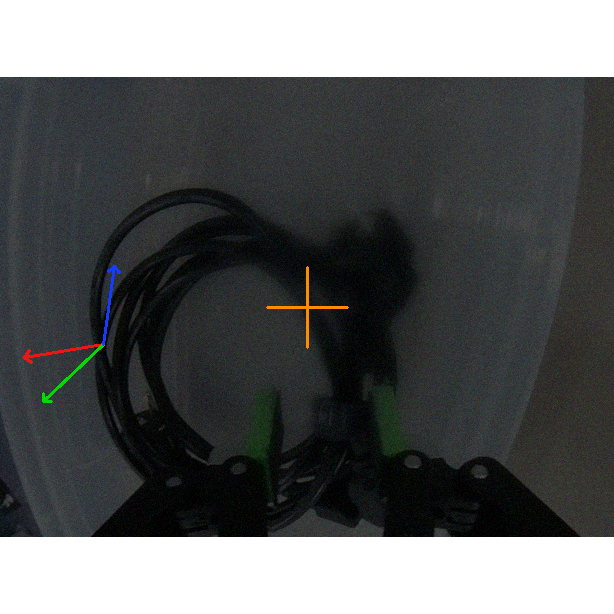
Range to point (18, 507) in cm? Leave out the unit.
191.2
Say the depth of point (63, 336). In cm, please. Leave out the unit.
19.4
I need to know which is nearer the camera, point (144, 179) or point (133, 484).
point (144, 179)
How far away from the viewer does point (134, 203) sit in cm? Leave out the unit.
22.7
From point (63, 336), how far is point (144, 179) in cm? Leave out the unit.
10.1
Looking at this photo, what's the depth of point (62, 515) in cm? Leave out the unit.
19.5
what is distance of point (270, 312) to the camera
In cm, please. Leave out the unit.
23.8
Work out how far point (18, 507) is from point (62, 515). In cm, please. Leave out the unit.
262.8
